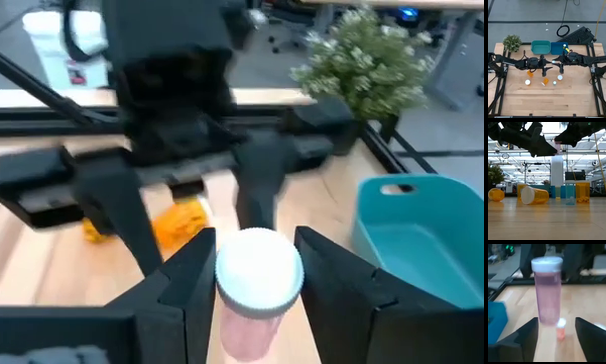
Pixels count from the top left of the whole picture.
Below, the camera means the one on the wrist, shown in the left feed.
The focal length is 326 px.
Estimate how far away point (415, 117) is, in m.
2.538
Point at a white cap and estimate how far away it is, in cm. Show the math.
Position in the image: (258, 268)
Edge pixels: (259, 229), (259, 318)
Apparent size = 318 − 229 = 89 px
True size ≈ 2.6 cm
Distance from the camera = focal length × true size / apparent size = 326 × 2.6 / 89 = 9.5 cm
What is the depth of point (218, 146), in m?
0.178
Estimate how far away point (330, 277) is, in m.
0.076
